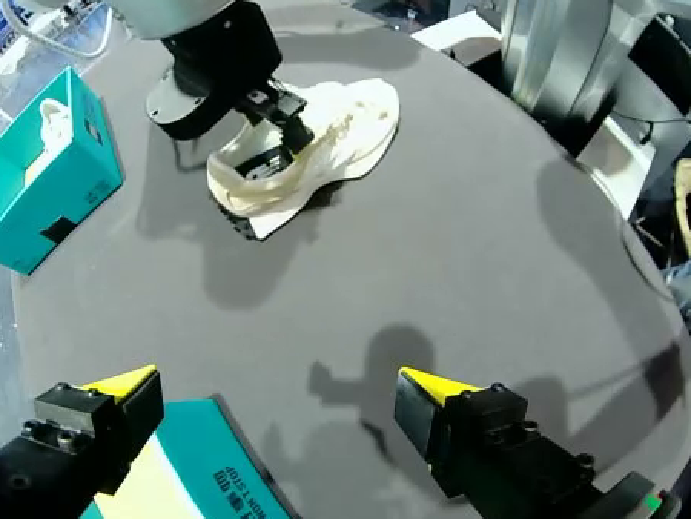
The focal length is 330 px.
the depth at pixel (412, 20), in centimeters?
From where the picture was taken, pixel (412, 20) is about 170.0 cm away.

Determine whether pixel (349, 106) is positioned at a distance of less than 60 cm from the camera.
Yes

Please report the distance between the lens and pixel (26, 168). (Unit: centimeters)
In this image, the depth of pixel (26, 168) is roughly 51.0 cm.

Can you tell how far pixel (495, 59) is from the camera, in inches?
In camera coordinates, pixel (495, 59) has a depth of 32.5 in.

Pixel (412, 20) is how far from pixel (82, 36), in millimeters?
Pixel (82, 36) and pixel (412, 20) are 4292 mm apart.

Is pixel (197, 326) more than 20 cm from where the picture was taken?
Yes

